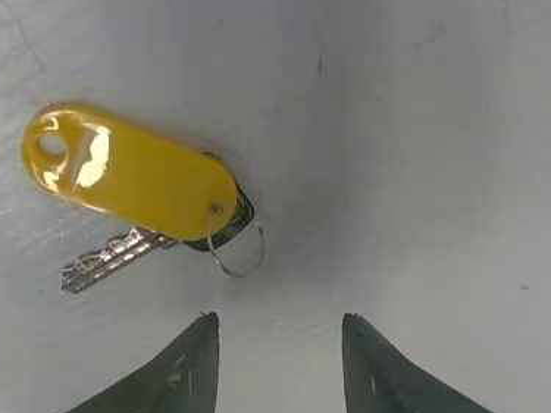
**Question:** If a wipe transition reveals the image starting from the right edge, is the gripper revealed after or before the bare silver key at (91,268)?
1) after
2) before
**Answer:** 2

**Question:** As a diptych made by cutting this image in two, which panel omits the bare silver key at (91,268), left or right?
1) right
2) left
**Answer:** 1

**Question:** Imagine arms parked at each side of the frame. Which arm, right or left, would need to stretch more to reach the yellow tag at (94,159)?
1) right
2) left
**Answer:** 1

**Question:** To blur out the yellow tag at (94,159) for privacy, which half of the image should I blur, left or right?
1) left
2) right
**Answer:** 1

